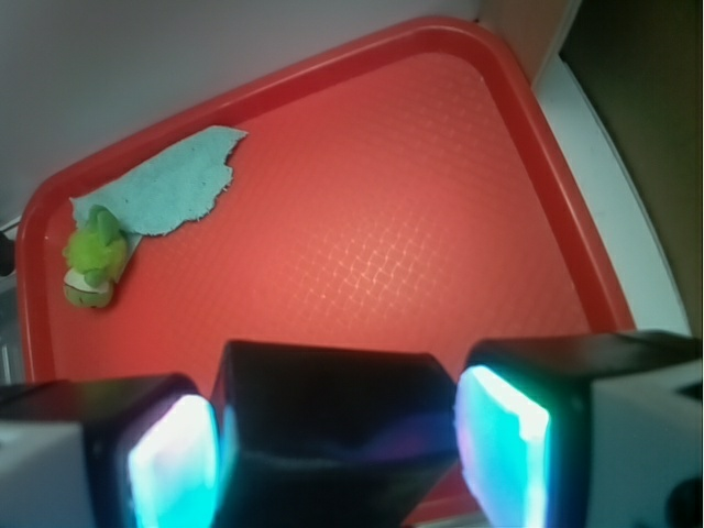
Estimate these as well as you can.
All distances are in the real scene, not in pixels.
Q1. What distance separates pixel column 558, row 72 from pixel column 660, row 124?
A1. about 8.8 centimeters

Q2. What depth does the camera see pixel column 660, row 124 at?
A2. about 18.2 centimeters

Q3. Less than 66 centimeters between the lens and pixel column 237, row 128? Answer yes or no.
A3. yes

